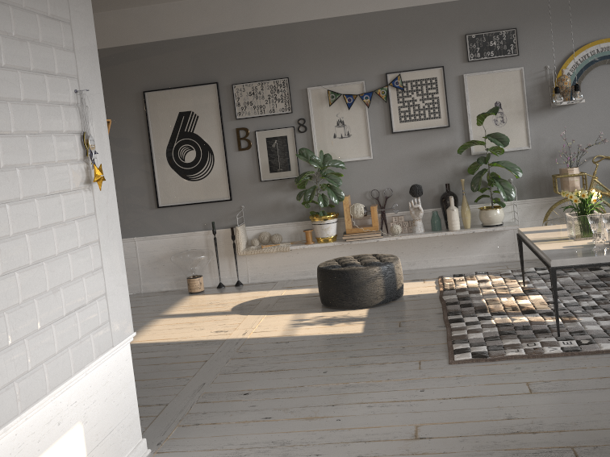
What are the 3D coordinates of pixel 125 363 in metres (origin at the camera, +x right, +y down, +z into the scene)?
(-0.84, 0.63, 3.41)

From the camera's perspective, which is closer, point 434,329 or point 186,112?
point 434,329

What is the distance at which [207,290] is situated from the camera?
7.43 metres

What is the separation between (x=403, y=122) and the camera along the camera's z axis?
23.2ft

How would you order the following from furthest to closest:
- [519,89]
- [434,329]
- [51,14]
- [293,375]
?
[519,89], [434,329], [293,375], [51,14]

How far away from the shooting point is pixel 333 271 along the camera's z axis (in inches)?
232

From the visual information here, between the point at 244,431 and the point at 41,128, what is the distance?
182 cm

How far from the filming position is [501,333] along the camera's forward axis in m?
4.69

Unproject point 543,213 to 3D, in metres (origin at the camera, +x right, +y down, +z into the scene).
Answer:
(2.36, -0.15, 7.01)

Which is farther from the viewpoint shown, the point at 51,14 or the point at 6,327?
the point at 51,14

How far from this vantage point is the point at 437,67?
6937 millimetres

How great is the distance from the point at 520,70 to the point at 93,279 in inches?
201

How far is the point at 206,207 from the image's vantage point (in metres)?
7.53

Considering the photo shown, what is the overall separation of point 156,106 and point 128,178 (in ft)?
2.72

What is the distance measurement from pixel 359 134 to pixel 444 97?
3.00 ft

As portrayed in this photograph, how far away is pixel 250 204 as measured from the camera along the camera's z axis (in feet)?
24.4

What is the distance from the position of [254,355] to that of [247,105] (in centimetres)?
318

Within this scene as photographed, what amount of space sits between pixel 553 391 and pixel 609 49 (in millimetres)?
4243

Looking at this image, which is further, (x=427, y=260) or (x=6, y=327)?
(x=427, y=260)

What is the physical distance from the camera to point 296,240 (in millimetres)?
7428

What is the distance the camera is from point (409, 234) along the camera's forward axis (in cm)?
697

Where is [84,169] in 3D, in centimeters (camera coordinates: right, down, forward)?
(-95, -25, 309)

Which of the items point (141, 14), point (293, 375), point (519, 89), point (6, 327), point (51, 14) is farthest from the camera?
point (141, 14)
